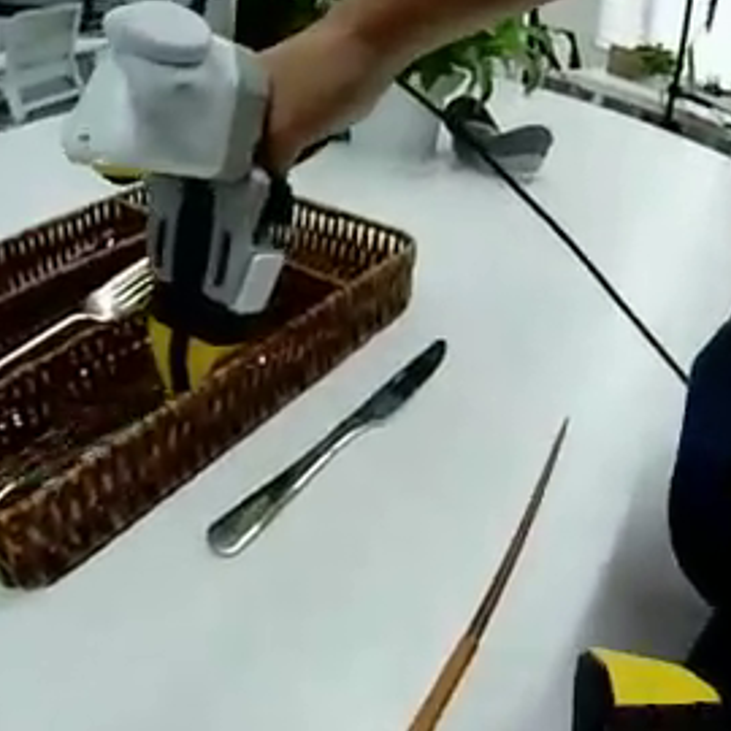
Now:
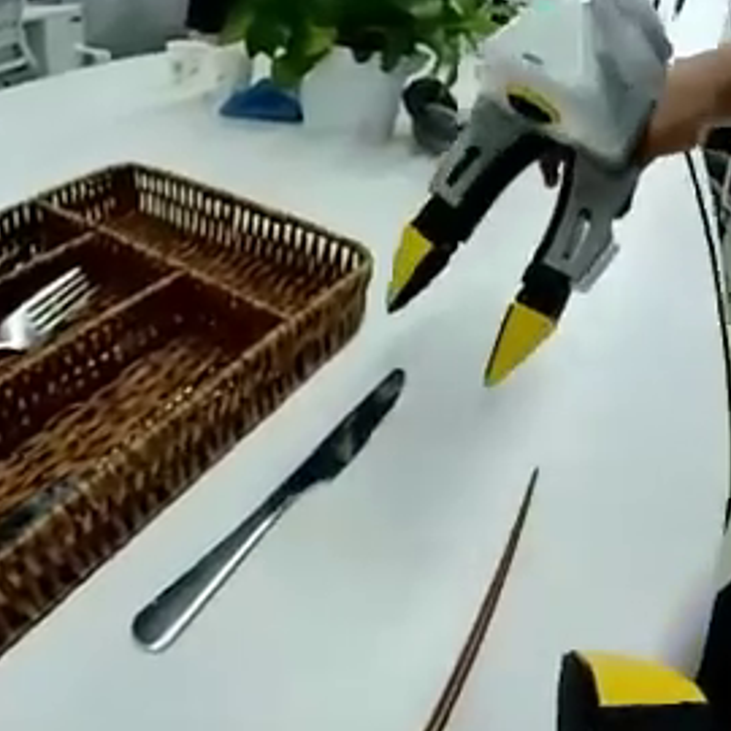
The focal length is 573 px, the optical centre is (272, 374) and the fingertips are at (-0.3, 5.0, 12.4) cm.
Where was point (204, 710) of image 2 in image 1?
[271, 605]
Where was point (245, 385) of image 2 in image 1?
[307, 339]
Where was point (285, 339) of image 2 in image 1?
[342, 303]
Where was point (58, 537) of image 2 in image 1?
[147, 448]
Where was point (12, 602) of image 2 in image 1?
[102, 506]
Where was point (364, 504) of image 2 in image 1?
[414, 440]
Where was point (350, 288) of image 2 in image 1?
[397, 265]
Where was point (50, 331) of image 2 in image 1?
[132, 304]
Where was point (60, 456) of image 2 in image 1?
[144, 399]
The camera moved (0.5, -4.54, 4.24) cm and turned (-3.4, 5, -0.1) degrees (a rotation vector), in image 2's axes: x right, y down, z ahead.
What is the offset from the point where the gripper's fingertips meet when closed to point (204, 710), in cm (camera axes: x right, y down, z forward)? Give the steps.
In image 1: (271, 605)
Lens distortion: too large to triangulate
Depth ≈ 19.3 cm
Right of the camera ≈ -2.6 cm
Down from the camera ≈ 13.0 cm
From the fingertips = (right, down, depth) - fingertips = (-2.6, 13.0, 19.3) - (-0.3, 5.0, 12.4) = (-2.3, 8.0, 6.9) cm
Would closing now pinch that exact spot? no
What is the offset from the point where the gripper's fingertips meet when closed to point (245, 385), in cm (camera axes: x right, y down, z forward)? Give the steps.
In image 1: (307, 339)
Lens distortion: small
With the camera's turn undone = (307, 339) rotated by (3.4, -5, 0.1) degrees = (257, 305)
Shift in y = 305 - 385 = -80 px
Pixels from centre = 305 - 374 = -69 px
Depth = (focal length · move down - pixels from centre · move ahead) / shift = (573 · (-4.54) - (-69) · 4.24) / (-80) = (-2601.42 - (-292.56)) / (-80) = -2308.86 / (-80) = 28.9 cm
Right of the camera = (x - centre x) · depth / focal length = (245 - 272) · 28.9 / 573 = -1.4 cm
Down from the camera = (y - centre y) · depth / focal length = (385 - 374) · 28.9 / 573 = 0.6 cm
From the fingertips = (right, down, depth) - fingertips = (-1.4, 0.6, 28.9) - (-0.3, 5.0, 12.4) = (-1.1, -4.4, 16.5) cm
Would closing now pinch that exact spot? no
